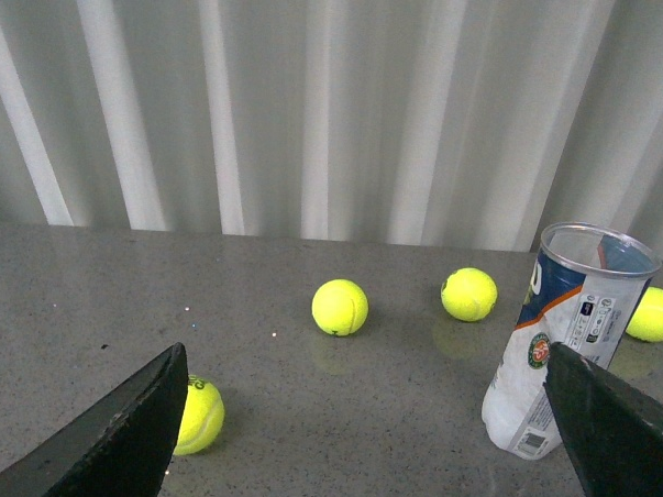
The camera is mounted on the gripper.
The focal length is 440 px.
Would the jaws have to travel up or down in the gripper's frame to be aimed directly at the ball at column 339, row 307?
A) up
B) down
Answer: B) down
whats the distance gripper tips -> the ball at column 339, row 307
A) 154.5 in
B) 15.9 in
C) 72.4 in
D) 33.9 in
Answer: B) 15.9 in
